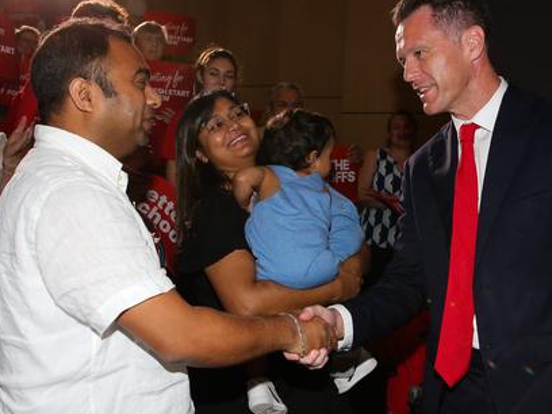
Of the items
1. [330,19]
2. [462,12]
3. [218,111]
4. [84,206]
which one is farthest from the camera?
[330,19]

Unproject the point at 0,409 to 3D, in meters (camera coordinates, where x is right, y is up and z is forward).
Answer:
(-0.59, -0.43, 1.41)

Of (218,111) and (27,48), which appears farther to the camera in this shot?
(27,48)

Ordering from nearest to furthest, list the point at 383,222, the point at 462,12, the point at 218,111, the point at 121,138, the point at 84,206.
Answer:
the point at 84,206 → the point at 121,138 → the point at 462,12 → the point at 218,111 → the point at 383,222

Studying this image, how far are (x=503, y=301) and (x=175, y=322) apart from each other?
931mm

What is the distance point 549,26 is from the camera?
18.5 feet

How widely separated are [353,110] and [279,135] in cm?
430

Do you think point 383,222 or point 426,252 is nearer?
point 426,252

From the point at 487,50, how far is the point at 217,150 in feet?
3.68

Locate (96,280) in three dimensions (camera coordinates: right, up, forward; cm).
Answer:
(-33, -13, 121)

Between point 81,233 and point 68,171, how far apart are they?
16 centimetres

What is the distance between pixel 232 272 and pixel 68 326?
2.86 ft

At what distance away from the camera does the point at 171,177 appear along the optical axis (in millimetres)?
3900

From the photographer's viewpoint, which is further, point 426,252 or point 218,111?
point 218,111

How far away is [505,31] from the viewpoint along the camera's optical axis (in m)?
5.90

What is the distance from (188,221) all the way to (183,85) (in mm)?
2308

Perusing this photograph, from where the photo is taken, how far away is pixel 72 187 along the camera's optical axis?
4.16 feet

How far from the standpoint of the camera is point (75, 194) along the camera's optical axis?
49.5 inches

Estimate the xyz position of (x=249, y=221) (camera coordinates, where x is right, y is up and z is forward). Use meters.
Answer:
(-0.10, -0.05, 2.49)

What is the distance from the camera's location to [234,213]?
2.28 meters

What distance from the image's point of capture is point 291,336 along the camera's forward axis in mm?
1639

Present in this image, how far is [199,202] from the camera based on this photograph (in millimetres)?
2384

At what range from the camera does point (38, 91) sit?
1470mm
